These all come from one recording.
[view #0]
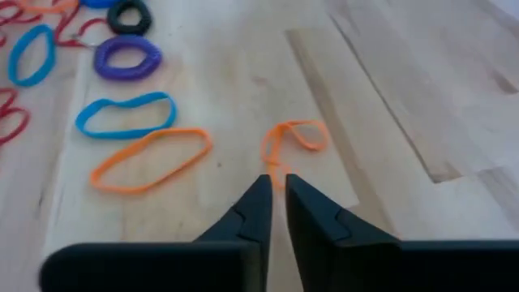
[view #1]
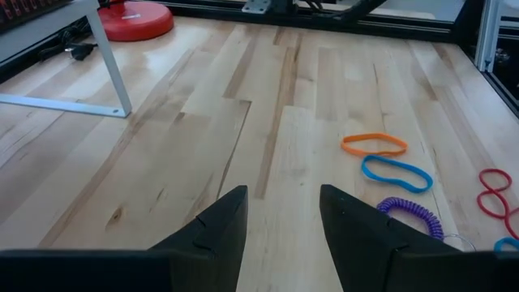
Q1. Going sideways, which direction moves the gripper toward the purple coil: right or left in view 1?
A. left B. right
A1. B

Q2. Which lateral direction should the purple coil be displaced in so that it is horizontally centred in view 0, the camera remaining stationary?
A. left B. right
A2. B

